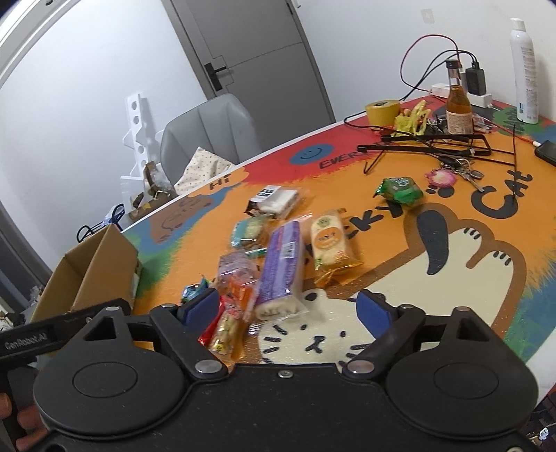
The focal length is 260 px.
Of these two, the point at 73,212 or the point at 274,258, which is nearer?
the point at 274,258

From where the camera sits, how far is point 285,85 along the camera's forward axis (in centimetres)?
179.5

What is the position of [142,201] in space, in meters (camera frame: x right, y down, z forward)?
(-1.128, -0.221, 1.832)

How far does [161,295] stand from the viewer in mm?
342

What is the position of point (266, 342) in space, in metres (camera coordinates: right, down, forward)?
(-0.019, 0.106, 0.229)

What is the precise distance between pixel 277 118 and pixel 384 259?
1910 mm

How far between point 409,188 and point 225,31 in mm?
1927

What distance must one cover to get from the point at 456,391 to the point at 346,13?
4.791 ft

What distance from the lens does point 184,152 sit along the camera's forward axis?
1100mm

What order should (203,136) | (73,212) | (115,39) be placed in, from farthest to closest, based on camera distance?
(73,212) → (115,39) → (203,136)

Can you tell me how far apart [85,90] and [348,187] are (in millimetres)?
2236

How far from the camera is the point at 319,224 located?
0.297 m

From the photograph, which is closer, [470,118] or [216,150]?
[470,118]

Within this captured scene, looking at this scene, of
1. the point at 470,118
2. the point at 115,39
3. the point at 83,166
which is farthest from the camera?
the point at 83,166

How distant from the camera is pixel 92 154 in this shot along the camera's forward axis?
1.684 meters

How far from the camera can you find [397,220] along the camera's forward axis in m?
0.288

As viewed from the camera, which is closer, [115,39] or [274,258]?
[274,258]

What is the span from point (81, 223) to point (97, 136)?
0.893 metres

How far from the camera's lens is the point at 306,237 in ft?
0.983

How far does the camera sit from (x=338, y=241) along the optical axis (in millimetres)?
262

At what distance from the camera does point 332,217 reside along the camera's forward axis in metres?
0.297

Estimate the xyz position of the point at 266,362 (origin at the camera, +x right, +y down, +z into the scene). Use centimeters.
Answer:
(-1.7, 11.9, 21.1)

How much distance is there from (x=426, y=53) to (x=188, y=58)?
1612mm
